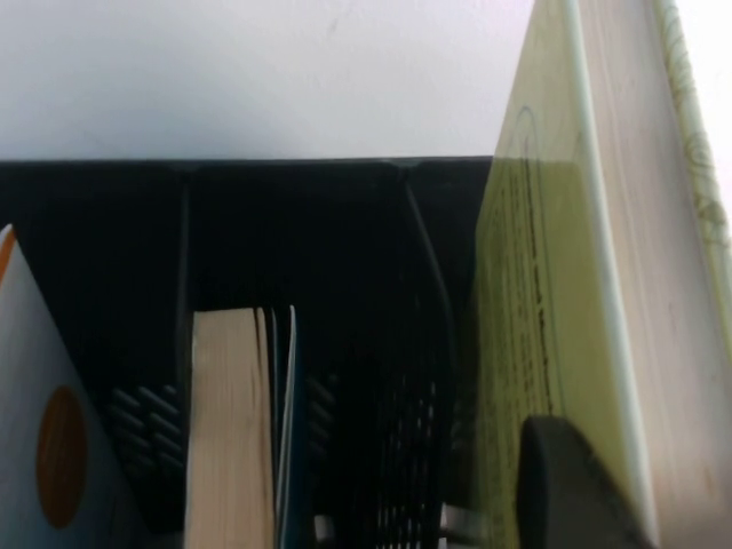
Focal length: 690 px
Question: I'm wondering how far the point at (x=195, y=33) is from the point at (x=165, y=49). Give it in millimetres. Answer in a sentence.
Answer: Between the point at (x=165, y=49) and the point at (x=195, y=33), the distance is 11 mm.

Question: Need depth of the point at (x=272, y=180) from the camera. Give it in millimetres. Answer in a sentence.
Answer: The distance between the camera and the point at (x=272, y=180) comes out to 243 mm.

Question: Who is nearer to the camera, the point at (x=263, y=523) or the point at (x=195, y=33)? Answer in a sentence.
Answer: When the point at (x=263, y=523) and the point at (x=195, y=33) are compared by distance to the camera, the closer is the point at (x=263, y=523).

Question: Is the point at (x=165, y=49) nearer the camera than the point at (x=143, y=479) is? (Y/N)
Answer: Y

Question: How much distance separates the camera from the point at (x=92, y=45) (millimetres)? Answer in a sentence.
Answer: The camera sees the point at (x=92, y=45) at a depth of 213 mm.

Question: How far are the point at (x=143, y=479) and the point at (x=263, y=523) from each other (millimetres)? Answer in a sentence.
Answer: Between the point at (x=143, y=479) and the point at (x=263, y=523), the distance is 199 mm.

Question: Can you tell how far the point at (x=158, y=336) is from the camera (millimetres)? Answer in a sentence.
Answer: The camera sees the point at (x=158, y=336) at a depth of 294 mm.

Question: How far is it from the point at (x=92, y=45) over to the point at (x=272, y=180) (millimetres)? Answer in a sentence.
Answer: The point at (x=92, y=45) and the point at (x=272, y=180) are 70 mm apart.

